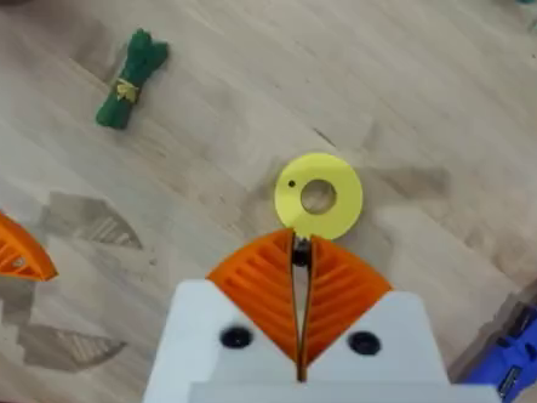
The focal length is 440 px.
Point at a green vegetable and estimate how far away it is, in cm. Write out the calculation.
Pixel: (131, 78)
Edge pixels: (109, 127), (153, 39)
Size in the image = √((153 − 109)² + (127 − 39)²) = 98 px
True size ≈ 9.4 cm
Depth = focal length × true size / size in the image = 440 × 9.4 / 98 = 42.2 cm
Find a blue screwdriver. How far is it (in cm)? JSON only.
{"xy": [525, 340], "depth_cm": 43.6}
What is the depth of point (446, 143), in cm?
45.9
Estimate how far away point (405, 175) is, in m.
0.460
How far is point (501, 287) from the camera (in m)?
0.469
